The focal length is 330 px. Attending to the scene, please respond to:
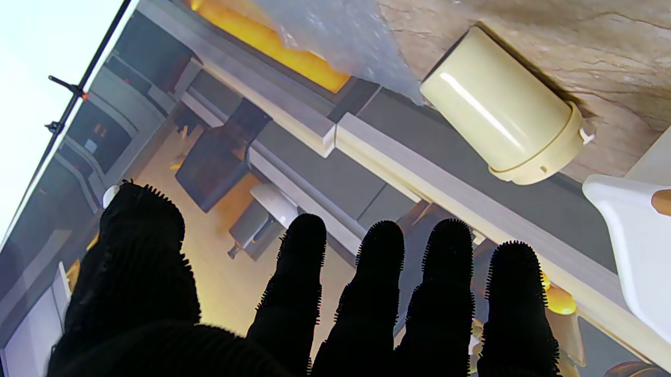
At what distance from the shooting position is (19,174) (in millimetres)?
1142

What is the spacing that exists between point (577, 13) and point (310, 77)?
22.21 inches

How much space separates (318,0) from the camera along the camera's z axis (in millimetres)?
477

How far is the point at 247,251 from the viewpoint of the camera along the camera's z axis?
625 millimetres

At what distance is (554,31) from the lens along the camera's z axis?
24.2cm

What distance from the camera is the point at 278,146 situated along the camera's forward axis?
2.254 ft

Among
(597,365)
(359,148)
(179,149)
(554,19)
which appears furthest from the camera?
(179,149)

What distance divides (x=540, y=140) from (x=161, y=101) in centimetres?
93.1

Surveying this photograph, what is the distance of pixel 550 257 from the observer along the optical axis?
423 millimetres

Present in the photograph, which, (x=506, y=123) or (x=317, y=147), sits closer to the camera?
(x=506, y=123)

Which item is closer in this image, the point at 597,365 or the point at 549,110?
the point at 549,110

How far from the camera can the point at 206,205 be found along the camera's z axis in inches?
28.02

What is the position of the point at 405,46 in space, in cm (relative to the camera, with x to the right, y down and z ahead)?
(9.1, -18.1, 42.4)

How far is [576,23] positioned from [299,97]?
55.4cm

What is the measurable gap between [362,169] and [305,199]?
0.12 metres

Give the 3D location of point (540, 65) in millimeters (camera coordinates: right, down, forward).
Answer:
(180, -108, 285)

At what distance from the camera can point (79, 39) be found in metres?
0.99

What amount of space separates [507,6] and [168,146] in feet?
2.62

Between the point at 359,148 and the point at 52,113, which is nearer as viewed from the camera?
the point at 359,148

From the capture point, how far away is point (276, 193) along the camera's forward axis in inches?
25.39

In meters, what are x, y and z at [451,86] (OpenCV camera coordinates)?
(0.101, -0.087, 0.283)

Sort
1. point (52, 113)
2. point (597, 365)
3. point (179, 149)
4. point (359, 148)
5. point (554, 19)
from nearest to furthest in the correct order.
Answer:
point (554, 19), point (597, 365), point (359, 148), point (179, 149), point (52, 113)

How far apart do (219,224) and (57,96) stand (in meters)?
0.82
